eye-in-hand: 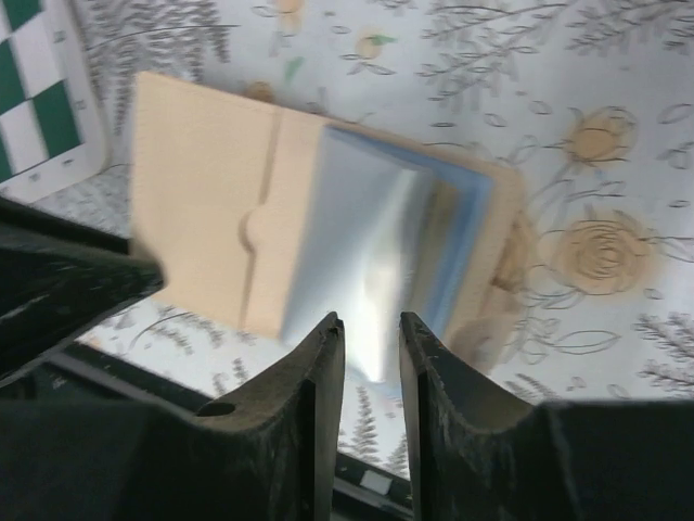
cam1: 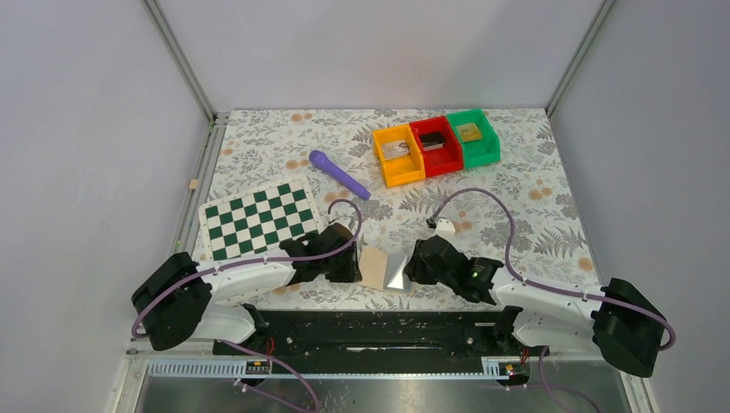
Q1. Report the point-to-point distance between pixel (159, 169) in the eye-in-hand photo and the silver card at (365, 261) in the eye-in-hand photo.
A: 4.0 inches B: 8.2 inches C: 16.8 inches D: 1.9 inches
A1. A

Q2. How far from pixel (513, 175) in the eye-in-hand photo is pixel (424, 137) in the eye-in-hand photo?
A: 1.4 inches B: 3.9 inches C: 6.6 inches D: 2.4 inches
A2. A

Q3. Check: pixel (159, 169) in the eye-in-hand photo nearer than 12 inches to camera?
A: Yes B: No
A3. A

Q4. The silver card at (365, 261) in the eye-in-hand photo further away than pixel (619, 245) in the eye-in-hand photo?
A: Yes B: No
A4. A

